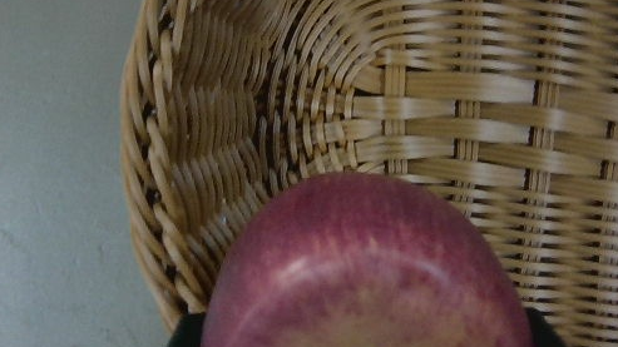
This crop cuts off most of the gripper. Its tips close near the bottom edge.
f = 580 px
[request] Robot, is the apple under 3 cm from your finger tips? Yes or no?
[reply] No.
